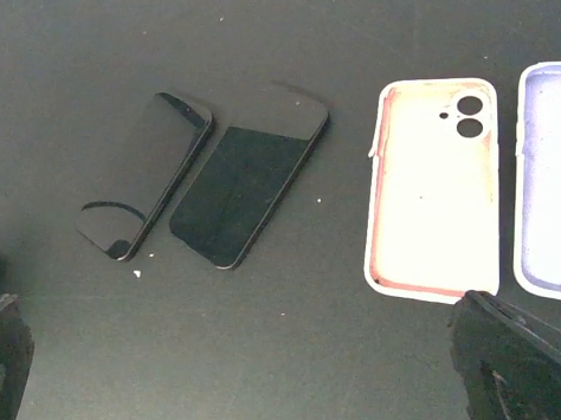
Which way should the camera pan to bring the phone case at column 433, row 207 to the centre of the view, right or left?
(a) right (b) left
(a)
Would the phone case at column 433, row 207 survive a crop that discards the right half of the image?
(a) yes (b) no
(b)
